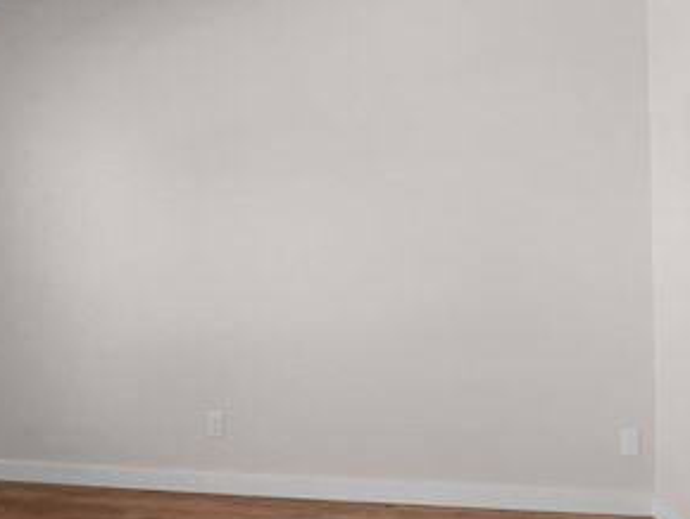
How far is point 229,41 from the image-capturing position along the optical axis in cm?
339

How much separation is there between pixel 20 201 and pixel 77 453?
1327 millimetres

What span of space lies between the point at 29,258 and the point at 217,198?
1.06m

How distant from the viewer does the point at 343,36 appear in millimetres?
3318

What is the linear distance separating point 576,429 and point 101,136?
2.65 metres

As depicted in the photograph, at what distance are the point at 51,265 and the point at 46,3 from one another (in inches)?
53.2

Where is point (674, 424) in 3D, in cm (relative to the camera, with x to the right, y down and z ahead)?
(131, 66, 295)

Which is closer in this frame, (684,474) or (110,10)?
(684,474)

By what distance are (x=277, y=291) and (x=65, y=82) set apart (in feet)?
5.02

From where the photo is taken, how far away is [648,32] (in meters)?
3.12

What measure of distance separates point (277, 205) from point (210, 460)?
1292 mm

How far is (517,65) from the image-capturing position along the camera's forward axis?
322cm

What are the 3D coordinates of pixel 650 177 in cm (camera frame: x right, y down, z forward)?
(133, -37, 317)

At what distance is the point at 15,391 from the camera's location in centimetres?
362

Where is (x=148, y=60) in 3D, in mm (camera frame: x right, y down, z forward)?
(-988, -997, 3449)

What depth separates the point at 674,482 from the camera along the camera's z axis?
2966 millimetres

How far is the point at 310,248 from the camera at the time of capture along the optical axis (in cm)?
338

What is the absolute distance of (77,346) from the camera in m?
3.56

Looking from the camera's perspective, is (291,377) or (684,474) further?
(291,377)

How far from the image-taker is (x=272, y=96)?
3373 mm
